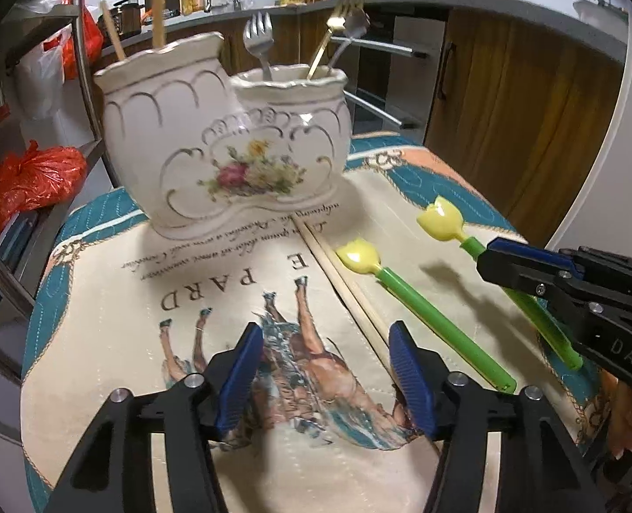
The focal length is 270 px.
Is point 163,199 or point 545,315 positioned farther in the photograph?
point 163,199

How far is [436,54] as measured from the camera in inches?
17.77

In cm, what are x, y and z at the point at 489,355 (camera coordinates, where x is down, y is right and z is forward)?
(5.6, 9.8, 12.2)

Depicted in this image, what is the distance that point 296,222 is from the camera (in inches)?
7.62

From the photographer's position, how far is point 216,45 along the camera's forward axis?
4.41 inches

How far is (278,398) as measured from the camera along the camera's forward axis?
11.1 centimetres

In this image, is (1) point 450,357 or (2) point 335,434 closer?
(2) point 335,434

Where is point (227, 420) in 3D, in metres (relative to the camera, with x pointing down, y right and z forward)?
(0.048, -0.027, 0.066)

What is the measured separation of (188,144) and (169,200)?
0.038m

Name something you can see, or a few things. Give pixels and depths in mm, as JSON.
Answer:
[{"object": "printed mat", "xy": [195, 291], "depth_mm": 150}, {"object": "yellow-headed spoon", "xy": [440, 222], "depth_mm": 140}, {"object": "white ceramic double holder", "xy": [222, 150], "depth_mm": 143}]

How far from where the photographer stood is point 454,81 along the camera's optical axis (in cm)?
44.5

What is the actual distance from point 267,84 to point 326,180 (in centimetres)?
8.0

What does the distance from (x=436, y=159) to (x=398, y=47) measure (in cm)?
48.7

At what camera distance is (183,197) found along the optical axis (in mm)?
149

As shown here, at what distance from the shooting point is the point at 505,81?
0.328 metres

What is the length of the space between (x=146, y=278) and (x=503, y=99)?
0.598 metres

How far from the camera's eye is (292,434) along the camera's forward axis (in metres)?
0.099

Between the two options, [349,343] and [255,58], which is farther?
[255,58]
